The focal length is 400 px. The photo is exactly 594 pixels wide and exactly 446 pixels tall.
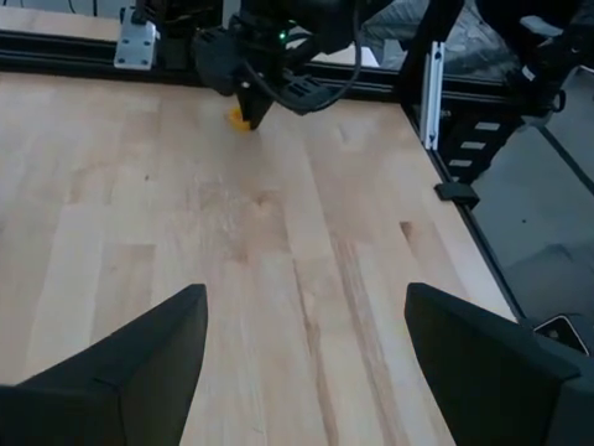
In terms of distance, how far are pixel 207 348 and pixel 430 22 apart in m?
0.53

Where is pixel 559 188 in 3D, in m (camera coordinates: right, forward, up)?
(1.324, 2.123, 0.171)

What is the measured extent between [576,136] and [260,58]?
2692mm

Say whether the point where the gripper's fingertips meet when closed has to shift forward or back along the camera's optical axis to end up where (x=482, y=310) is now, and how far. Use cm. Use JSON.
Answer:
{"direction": "back", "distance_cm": 2.1}

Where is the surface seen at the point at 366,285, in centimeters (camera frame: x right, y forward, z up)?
(7.0, 41.5, -6.4)

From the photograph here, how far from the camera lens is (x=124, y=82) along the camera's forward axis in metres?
0.54

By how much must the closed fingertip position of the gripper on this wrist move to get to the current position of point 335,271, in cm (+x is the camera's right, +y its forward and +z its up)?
(3.8, 30.8, -3.0)

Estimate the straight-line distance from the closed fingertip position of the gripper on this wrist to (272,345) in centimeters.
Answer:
25.7

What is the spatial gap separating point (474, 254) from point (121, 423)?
1.578ft

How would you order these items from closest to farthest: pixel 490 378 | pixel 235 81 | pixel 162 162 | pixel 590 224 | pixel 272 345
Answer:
pixel 490 378, pixel 272 345, pixel 235 81, pixel 162 162, pixel 590 224

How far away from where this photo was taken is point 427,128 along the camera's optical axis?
1.975ft

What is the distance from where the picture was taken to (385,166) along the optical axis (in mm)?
549

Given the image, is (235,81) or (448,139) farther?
(448,139)

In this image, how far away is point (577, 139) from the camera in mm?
2477

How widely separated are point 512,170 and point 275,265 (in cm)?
208.9

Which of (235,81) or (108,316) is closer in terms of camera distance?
(108,316)

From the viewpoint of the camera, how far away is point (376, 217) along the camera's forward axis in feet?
1.58

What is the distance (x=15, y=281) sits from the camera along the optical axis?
12.92 inches

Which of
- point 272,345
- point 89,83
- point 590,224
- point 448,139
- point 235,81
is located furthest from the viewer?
point 590,224

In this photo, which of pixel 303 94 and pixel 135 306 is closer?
pixel 135 306

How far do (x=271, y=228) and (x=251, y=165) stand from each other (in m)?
0.10

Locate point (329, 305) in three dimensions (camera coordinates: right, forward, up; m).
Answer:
(0.031, 0.390, -0.079)

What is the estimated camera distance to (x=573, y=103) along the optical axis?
9.102 ft

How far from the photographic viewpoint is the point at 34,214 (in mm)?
374

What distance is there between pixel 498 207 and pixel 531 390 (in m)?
2.06

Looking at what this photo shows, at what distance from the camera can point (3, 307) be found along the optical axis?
1.025 feet

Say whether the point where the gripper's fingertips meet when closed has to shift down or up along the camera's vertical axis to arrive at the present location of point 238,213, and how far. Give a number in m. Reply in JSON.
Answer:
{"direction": "up", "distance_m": 0.030}
